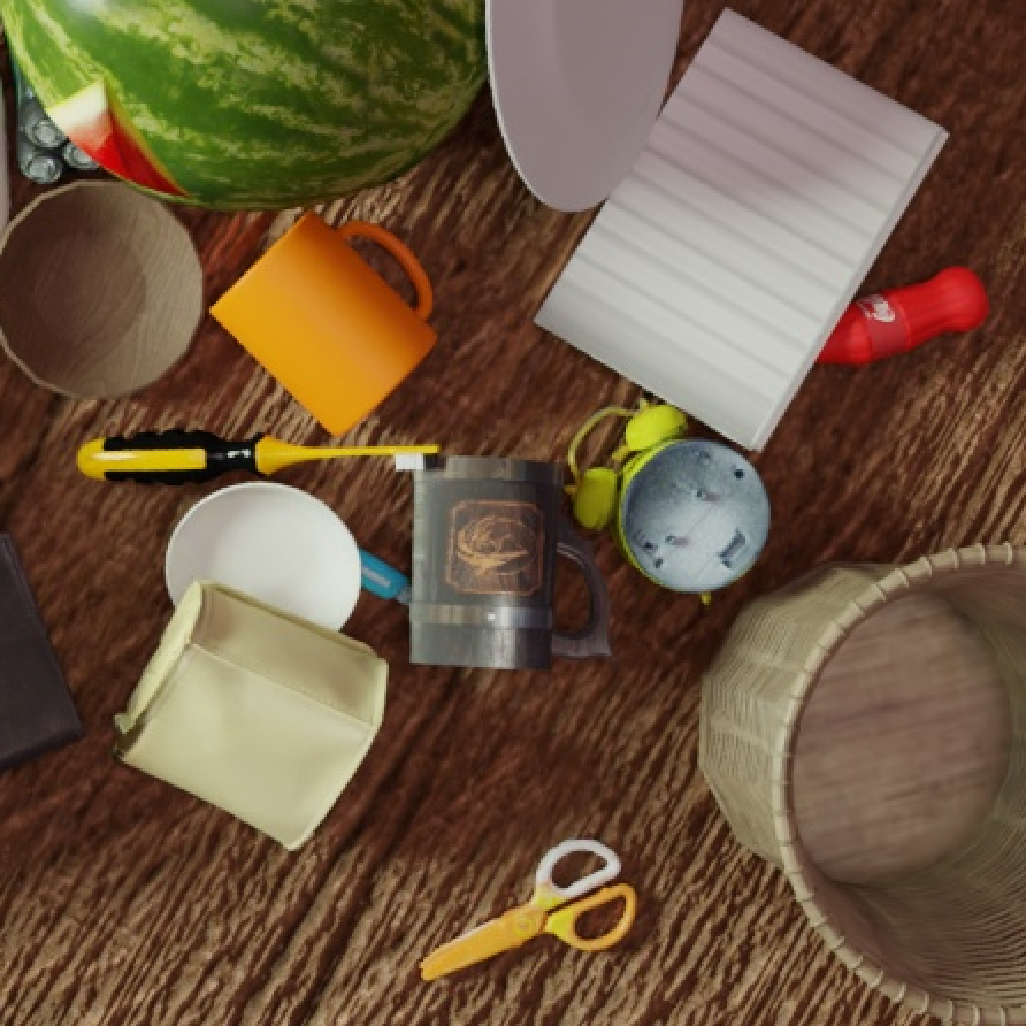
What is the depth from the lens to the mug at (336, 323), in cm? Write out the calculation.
Edges: (271, 244), (406, 378)
Actual span parallel to the image plane ≈ 10.2 cm
Apparent span = √((406 - 271)² + (378 - 244)²) = 190 px
Focal length ≈ 2110 px
Distance from the camera = focal length · actual span / apparent span = 2110 · 10.2 / 190 = 113.3 cm
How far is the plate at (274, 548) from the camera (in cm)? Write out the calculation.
Edges: (164, 558), (360, 558)
Actual span parallel to the image plane ≈ 10.5 cm
Apparent span = 360 - 164 = 196 px
Distance from the camera = focal length · actual span / apparent span = 2110 · 10.5 / 196 = 113.0 cm
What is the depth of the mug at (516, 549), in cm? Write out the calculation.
Edges: (508, 457), (508, 670)
Actual span parallel to the image plane ≈ 11.3 cm
Apparent span = 670 - 457 = 213 px
Distance from the camera = focal length · actual span / apparent span = 2110 · 11.3 / 213 = 111.9 cm
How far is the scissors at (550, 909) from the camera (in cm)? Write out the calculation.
Edges: (422, 959), (634, 922)
Actual span parallel to the image plane ≈ 11.8 cm
Apparent span = √((634 - 422)² + (959 - 922)²) = 215 px
Distance from the camera = focal length · actual span / apparent span = 2110 · 11.8 / 215 = 115.8 cm
